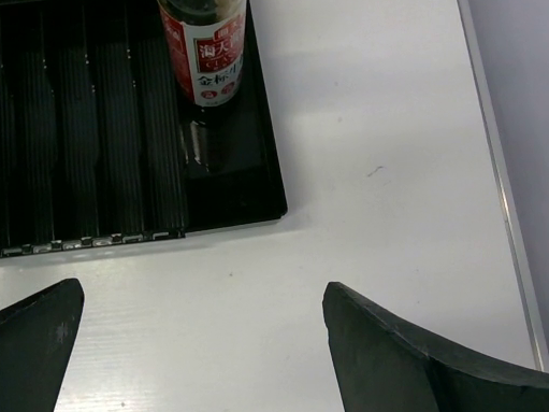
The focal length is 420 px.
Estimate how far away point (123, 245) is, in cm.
42.7
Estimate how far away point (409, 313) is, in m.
0.414
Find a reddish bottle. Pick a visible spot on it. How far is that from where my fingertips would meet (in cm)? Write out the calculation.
Where the fingertips would meet: at (200, 290), depth ~ 14.9 cm
Reddish bottle: at (203, 13), depth ~ 27.9 cm
Forward = object depth - fingertip depth = 27.9 - 14.9 = 13.0 cm
Right of the fingertips ~ -0.3 cm
Down from the fingertips ~ -16.7 cm
Total distance = sqrt(forward**2 + right**2 + down**2) = sqrt(13.0**2 + (-0.3)**2 + (-16.7)**2) = 21.2 cm
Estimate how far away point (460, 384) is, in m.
0.064
